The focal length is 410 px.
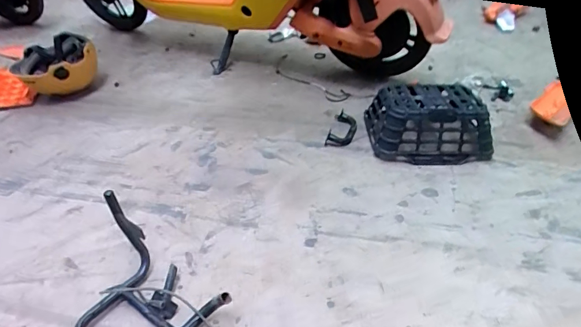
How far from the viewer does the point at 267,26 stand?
138.4 centimetres

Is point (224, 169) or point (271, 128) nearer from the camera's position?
point (224, 169)

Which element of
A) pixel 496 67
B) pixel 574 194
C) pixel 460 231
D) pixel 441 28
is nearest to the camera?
pixel 460 231

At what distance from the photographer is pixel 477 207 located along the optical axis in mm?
939

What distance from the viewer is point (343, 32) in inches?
47.96

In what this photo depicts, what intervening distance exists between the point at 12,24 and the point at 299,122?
1229 mm

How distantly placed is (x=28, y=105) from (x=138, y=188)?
507 millimetres

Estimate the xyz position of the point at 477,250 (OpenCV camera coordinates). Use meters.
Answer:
(0.385, 0.179, 0.840)

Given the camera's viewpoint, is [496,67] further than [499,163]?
Yes

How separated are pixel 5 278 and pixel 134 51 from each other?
0.88 meters

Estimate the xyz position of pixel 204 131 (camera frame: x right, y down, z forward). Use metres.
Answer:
(-0.239, -0.089, 1.129)

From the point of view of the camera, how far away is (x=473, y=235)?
87.4 centimetres

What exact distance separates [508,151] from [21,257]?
119.7 centimetres

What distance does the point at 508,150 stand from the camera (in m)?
1.11

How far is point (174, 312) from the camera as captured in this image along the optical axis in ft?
2.43

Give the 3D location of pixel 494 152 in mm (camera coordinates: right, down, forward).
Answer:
(538, -30, 1077)

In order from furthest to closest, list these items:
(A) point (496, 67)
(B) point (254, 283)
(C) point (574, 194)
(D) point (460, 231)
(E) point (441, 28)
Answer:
1. (A) point (496, 67)
2. (E) point (441, 28)
3. (C) point (574, 194)
4. (D) point (460, 231)
5. (B) point (254, 283)

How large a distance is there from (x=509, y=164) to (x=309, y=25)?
787mm

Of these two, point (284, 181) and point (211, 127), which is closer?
point (284, 181)

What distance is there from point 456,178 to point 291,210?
42.9 cm

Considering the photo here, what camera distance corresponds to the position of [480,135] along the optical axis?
104.8 centimetres

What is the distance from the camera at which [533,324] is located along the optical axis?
71.7cm

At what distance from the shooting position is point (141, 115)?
114.9 centimetres
